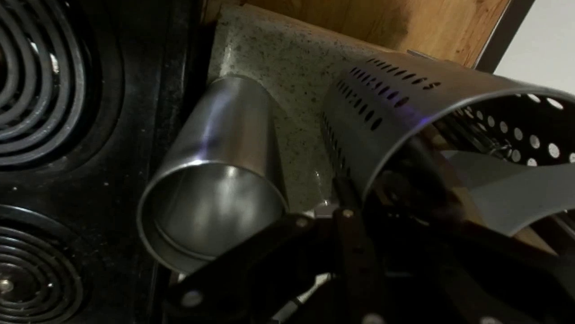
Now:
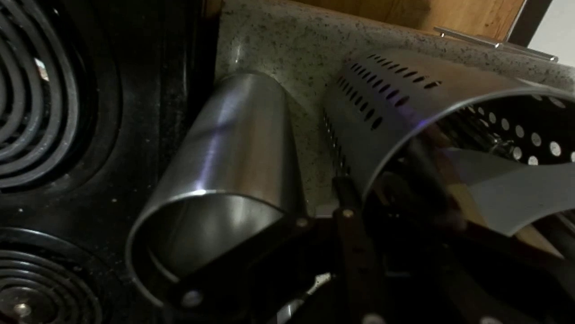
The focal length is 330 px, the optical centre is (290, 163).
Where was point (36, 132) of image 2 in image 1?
[41, 115]
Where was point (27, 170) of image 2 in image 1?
[28, 150]
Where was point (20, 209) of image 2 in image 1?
[15, 188]
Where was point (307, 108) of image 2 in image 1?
[287, 112]
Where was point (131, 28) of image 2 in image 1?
[139, 30]
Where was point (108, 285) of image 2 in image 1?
[91, 266]
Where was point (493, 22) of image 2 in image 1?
[464, 49]
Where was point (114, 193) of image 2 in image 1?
[107, 177]
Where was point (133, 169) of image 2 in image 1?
[127, 156]
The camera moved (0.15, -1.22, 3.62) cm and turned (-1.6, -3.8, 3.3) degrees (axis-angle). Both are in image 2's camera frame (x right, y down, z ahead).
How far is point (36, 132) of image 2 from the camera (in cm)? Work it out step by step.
Match in image 1: (41, 115)
Lens distortion: small
Without the rotation = (41, 115) rotated by (1.6, 3.8, -3.3) degrees = (70, 121)
Shift in x = 70 - 36 = 34 px
Pixels from centre = 70 - 290 = -220 px
Depth = (focal length * move right - pixels from centre * move ahead) / shift = (330 * 0.15 - (-220) * 3.62) / 34 = (49.5 - (-796.4)) / 34 = 845.9 / 34 = 24.9 cm
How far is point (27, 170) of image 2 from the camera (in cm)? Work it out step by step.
Match in image 1: (28, 150)
Lens distortion: small
Without the rotation = (28, 150) rotated by (1.6, 3.8, -3.3) degrees = (61, 155)
Shift in x = 61 - 27 = 34 px
Pixels from centre = 61 - 290 = -229 px
Depth = (focal length * move right - pixels from centre * move ahead) / shift = (330 * 0.15 - (-229) * 3.62) / 34 = (49.5 - (-828.98)) / 34 = 878.48 / 34 = 25.8 cm
